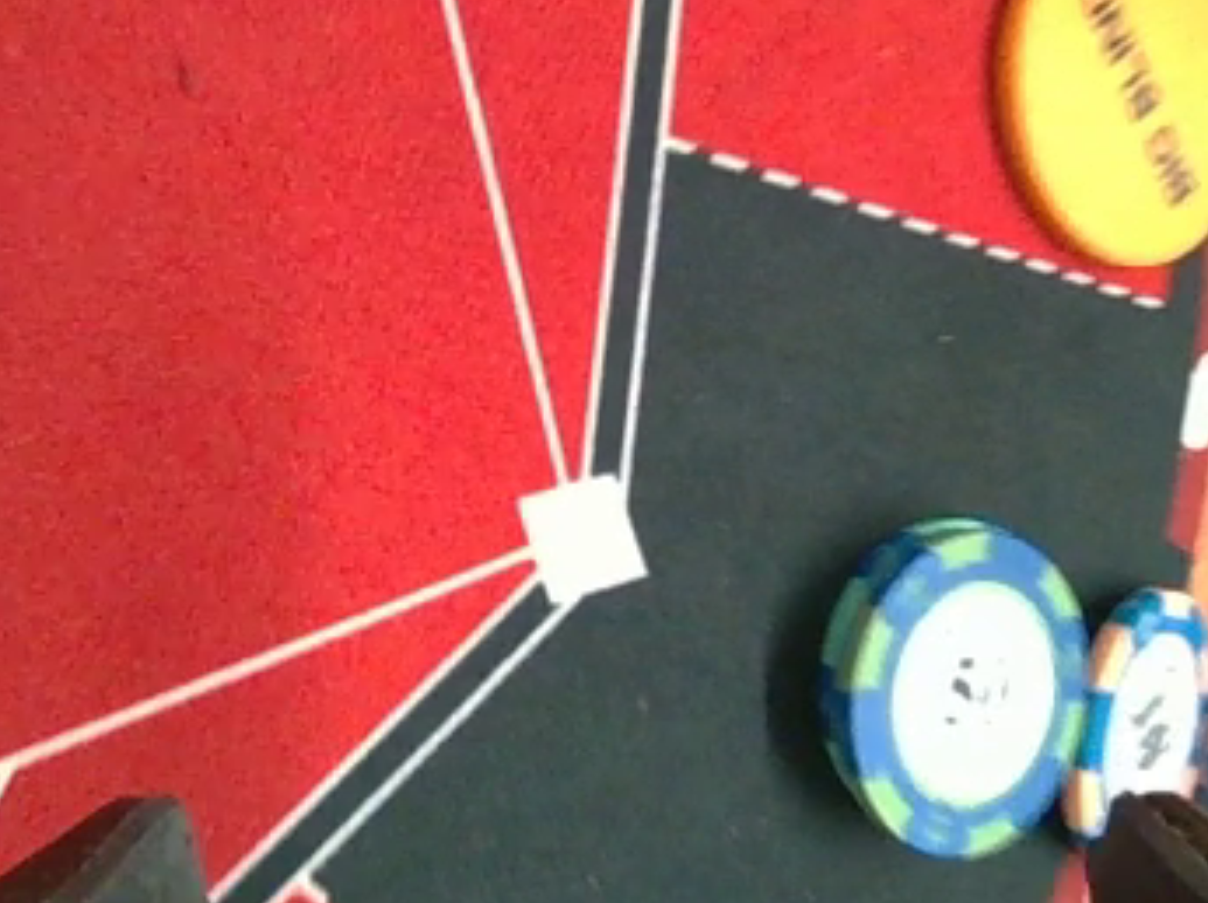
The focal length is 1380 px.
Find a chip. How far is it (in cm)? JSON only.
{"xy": [957, 631], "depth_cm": 16.6}
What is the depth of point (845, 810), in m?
0.170
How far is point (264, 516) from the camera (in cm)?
13.1
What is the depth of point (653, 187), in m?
0.154
